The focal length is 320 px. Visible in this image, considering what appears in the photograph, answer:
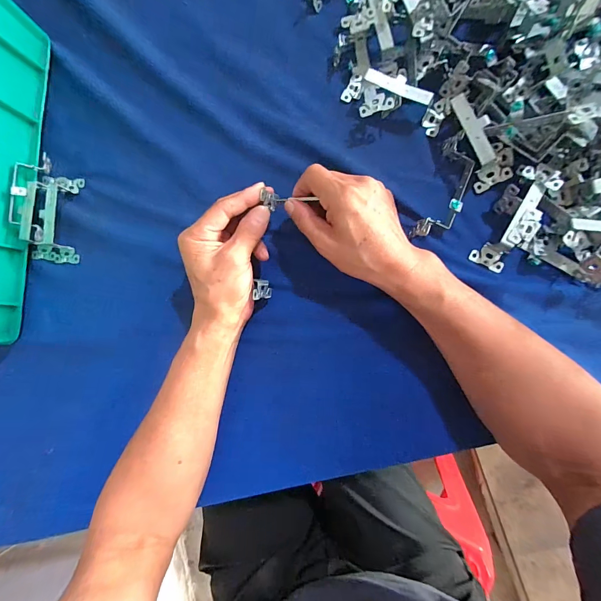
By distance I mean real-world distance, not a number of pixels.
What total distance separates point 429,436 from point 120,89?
53.5cm

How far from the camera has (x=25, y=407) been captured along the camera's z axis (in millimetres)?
423

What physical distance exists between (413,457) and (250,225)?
292mm

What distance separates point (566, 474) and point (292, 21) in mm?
513

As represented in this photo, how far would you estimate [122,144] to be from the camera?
0.394 metres

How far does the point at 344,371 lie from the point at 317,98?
11.96 inches

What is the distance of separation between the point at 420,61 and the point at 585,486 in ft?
1.343

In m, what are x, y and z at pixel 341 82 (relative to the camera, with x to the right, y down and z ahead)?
(0.044, -0.237, 0.353)

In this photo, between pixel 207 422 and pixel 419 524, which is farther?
pixel 419 524

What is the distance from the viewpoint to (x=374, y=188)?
0.281 m

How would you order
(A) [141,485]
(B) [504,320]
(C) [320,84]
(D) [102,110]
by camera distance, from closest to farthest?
1. (B) [504,320]
2. (A) [141,485]
3. (C) [320,84]
4. (D) [102,110]

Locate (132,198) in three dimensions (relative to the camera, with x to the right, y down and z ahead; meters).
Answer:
(-0.203, -0.124, 0.393)

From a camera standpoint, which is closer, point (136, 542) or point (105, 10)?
point (136, 542)

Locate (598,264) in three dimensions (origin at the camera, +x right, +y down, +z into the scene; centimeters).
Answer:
(25.3, -3.0, 27.5)

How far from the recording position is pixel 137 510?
30.0 centimetres

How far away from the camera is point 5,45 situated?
363 millimetres

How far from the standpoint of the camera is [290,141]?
363 millimetres

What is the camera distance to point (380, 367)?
1.139 ft

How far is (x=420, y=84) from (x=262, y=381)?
0.362 m

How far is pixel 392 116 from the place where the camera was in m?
0.341

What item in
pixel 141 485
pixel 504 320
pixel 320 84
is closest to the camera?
pixel 504 320

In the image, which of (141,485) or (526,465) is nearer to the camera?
(526,465)

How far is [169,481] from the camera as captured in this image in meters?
0.307
